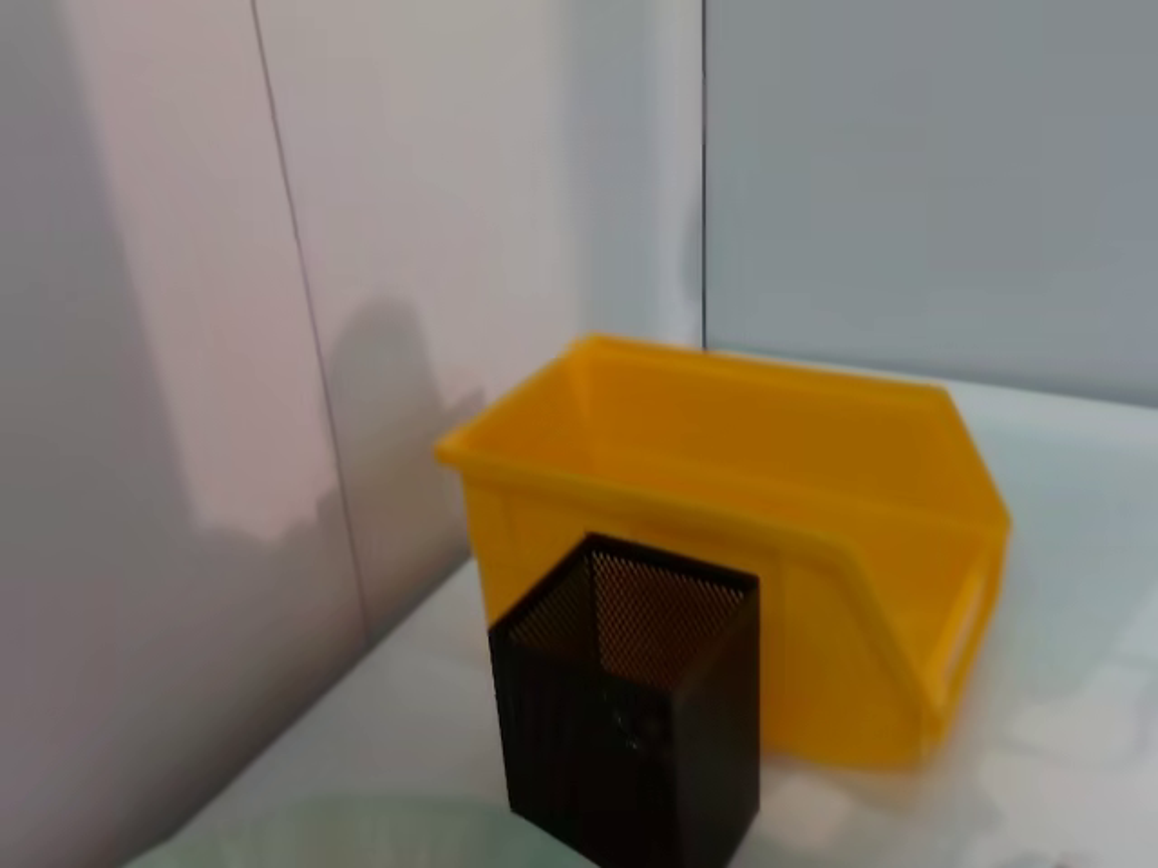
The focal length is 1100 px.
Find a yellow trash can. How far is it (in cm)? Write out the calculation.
Position in the image: (838, 487)
Endpoints: (467, 513), (996, 591)
Size in pixels = sqrt((996 - 467)^2 + (591 - 513)^2) = 535 px
Actual size ≈ 23.9 cm
Distance from the camera = focal length * actual size / size in pixels = 1100 * 23.9 / 535 = 49.1 cm
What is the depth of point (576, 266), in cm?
68.5
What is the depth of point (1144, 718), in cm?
47.2
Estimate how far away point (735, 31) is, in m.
0.747
